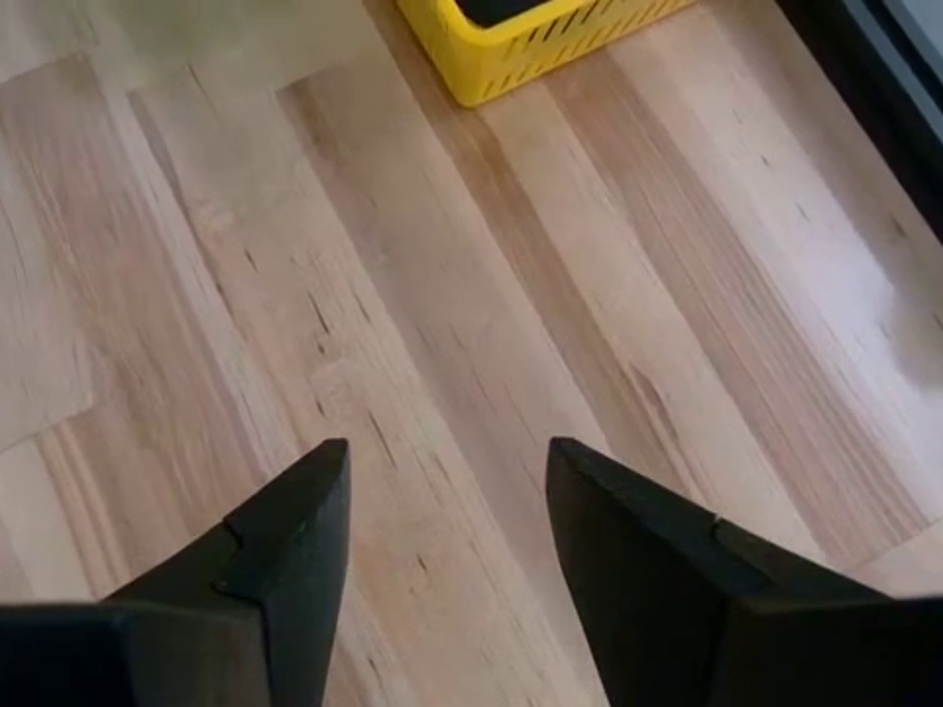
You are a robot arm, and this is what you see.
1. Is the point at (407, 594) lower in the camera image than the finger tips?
yes
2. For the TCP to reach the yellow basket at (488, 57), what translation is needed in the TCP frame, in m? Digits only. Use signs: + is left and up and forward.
(-0.014, +0.071, +0.103)
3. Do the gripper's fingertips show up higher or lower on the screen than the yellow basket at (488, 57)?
lower
